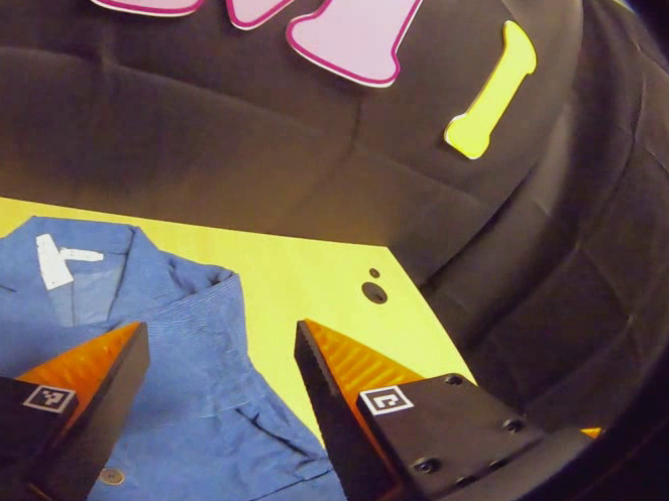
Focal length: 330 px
Tell me how far into the scene the point at x=335, y=395 sits, measured from the camera. Measure in cm. Roughly is fine.
Answer: approx. 9 centimetres
Note to self: check how much farther the point at x=311, y=328 is from the camera than the point at x=349, y=408. Measure in cm. Roughly is fine.
Answer: approx. 5 centimetres
What is the distance between the camera and the point at x=223, y=334 in cm? Roughly is fine.
Answer: approx. 35 centimetres
Is the point at x=89, y=427 further back in the scene than the point at x=108, y=348?
Answer: no
The point at x=108, y=348 to the point at x=311, y=328, how far in cm? Roughly is fine.
Answer: approx. 8 centimetres
Please report the distance between the lens and the point at x=67, y=365. Measure in cm. Roughly is fine.
Answer: approx. 7 centimetres
